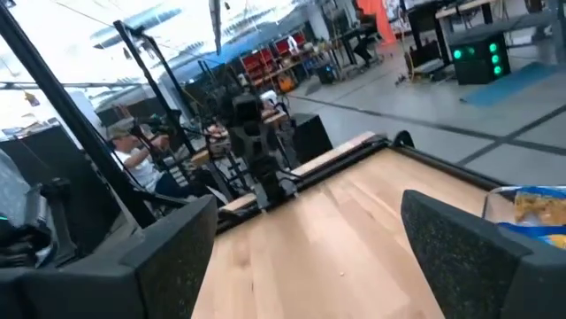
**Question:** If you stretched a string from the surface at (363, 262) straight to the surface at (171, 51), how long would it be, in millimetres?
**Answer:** approx. 5336 mm

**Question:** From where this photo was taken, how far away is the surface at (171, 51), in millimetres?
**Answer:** approx. 4973 mm

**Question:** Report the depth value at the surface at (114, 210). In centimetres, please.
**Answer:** approx. 415.0 cm

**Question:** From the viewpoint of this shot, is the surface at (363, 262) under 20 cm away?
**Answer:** no

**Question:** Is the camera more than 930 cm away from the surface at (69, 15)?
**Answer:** no

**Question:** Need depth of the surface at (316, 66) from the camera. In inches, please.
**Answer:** approx. 221.8 in

